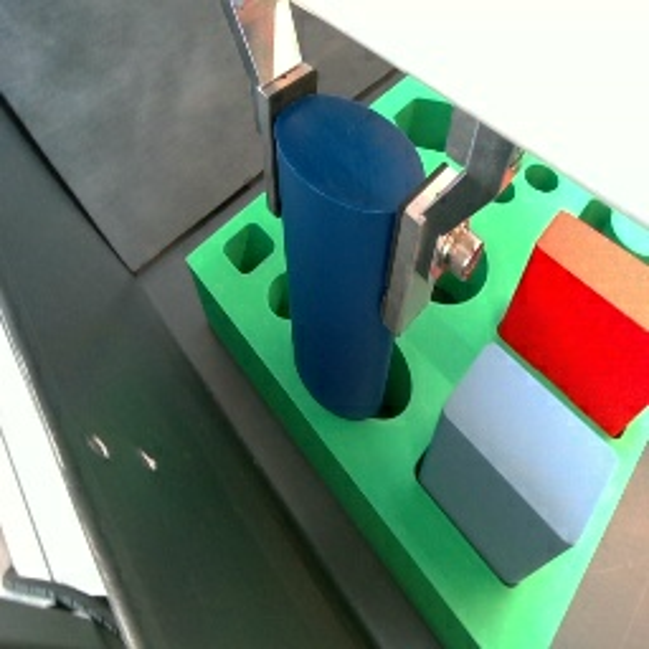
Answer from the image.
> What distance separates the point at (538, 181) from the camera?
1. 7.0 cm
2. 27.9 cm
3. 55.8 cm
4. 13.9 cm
2
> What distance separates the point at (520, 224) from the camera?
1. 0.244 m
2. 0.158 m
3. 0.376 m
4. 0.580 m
1
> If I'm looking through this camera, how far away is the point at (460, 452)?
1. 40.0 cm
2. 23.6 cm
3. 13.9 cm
3
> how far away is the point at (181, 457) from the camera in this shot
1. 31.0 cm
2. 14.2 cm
2
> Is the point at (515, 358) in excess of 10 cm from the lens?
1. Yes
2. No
1
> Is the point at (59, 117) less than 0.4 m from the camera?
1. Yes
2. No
1
